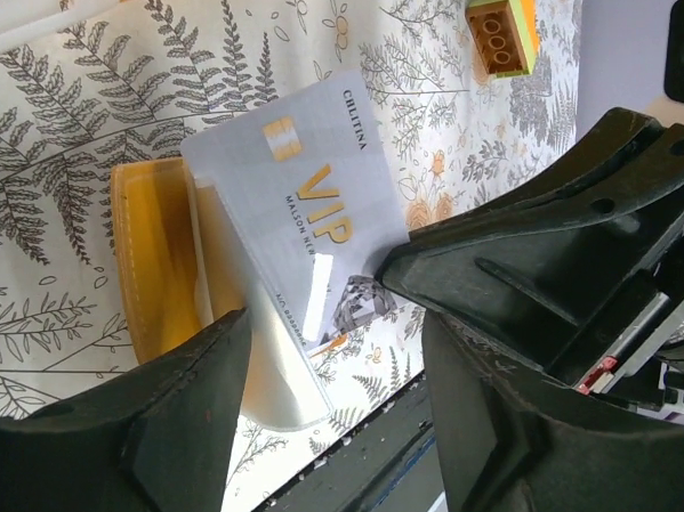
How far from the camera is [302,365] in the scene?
16.0 cm

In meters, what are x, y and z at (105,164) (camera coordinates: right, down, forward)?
(-0.079, -0.030, 0.164)

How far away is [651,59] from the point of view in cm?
65.9

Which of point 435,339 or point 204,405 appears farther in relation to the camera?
point 435,339

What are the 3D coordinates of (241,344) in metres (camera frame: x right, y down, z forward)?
(-0.027, 0.024, 0.131)

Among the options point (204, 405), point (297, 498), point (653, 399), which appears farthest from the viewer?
point (653, 399)

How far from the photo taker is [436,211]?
36.7 cm

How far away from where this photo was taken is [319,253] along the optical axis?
0.507ft

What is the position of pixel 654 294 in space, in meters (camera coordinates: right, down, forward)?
(0.108, 0.013, 0.167)

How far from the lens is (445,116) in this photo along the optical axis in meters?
0.363

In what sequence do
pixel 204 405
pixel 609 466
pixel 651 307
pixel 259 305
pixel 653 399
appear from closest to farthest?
1. pixel 609 466
2. pixel 204 405
3. pixel 259 305
4. pixel 651 307
5. pixel 653 399

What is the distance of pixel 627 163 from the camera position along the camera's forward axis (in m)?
0.183

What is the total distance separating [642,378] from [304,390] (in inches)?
14.52

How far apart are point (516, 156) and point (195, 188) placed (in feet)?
1.446

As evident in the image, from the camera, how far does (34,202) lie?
147 millimetres

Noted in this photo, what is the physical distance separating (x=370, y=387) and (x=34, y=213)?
22.1 cm

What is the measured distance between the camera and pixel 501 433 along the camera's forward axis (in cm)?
7.5

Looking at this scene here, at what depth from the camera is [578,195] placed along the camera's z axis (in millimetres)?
173

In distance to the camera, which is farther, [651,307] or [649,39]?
[649,39]

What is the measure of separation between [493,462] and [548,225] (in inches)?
4.20

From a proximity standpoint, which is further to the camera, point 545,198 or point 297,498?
point 297,498

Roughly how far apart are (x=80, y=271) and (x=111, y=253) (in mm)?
12

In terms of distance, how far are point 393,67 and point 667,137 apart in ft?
0.563
